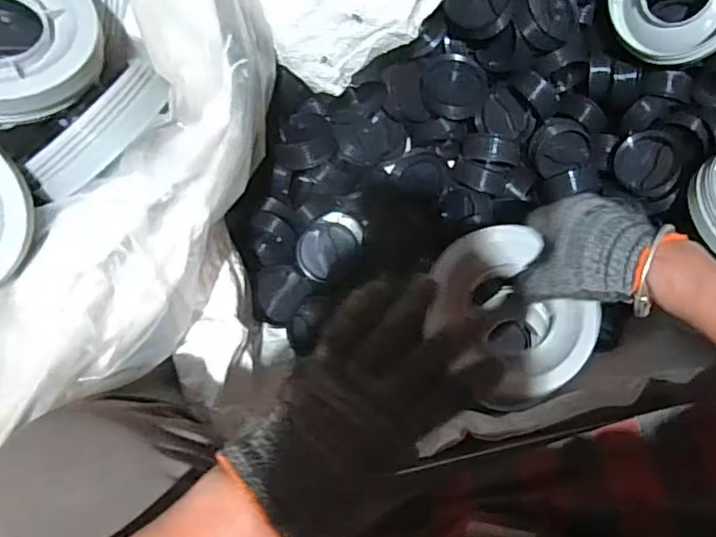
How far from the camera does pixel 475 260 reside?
429 mm

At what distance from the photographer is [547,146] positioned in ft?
2.04

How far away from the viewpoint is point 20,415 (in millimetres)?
408

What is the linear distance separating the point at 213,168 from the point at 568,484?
1.264ft

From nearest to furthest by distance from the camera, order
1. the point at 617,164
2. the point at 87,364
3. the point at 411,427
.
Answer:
the point at 411,427, the point at 87,364, the point at 617,164

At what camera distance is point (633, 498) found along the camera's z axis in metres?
0.39

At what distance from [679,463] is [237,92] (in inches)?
17.94

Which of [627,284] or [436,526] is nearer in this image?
[627,284]

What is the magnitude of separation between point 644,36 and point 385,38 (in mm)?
271

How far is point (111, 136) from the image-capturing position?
0.46m

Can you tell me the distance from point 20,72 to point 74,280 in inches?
5.89

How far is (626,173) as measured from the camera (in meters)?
0.60

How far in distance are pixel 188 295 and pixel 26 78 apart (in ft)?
0.61

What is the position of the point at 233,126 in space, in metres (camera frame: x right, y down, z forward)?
(-0.099, -0.117, 0.497)

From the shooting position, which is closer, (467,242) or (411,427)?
(411,427)

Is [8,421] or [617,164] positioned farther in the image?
[617,164]

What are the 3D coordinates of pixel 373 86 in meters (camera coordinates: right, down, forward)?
(0.022, -0.197, 0.627)

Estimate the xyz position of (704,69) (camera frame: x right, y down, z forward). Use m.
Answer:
(0.375, -0.216, 0.568)

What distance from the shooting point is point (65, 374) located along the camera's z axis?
1.443 ft

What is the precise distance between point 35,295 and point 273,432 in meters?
0.25

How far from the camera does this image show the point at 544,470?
0.41m

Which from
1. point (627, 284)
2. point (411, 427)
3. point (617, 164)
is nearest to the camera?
point (411, 427)

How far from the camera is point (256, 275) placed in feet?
2.15
